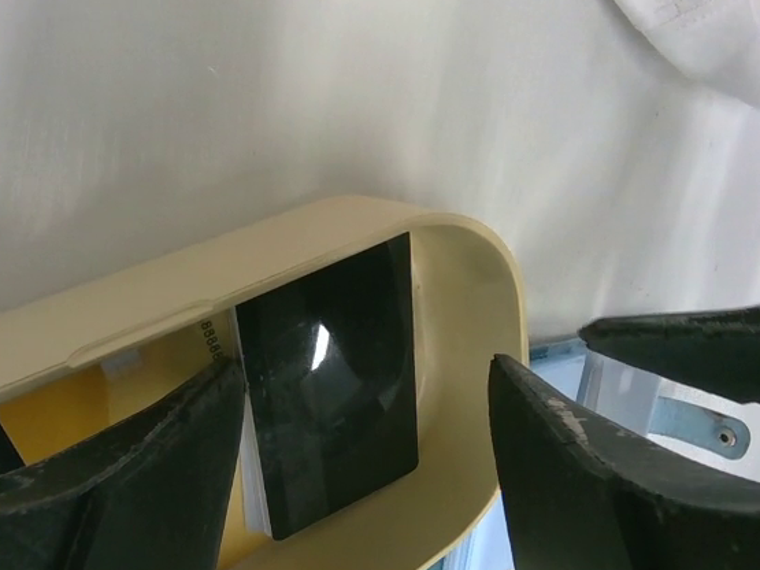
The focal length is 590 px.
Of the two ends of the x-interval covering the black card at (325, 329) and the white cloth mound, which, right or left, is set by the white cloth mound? Right.
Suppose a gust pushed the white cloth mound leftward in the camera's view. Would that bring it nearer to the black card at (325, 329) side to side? Yes.
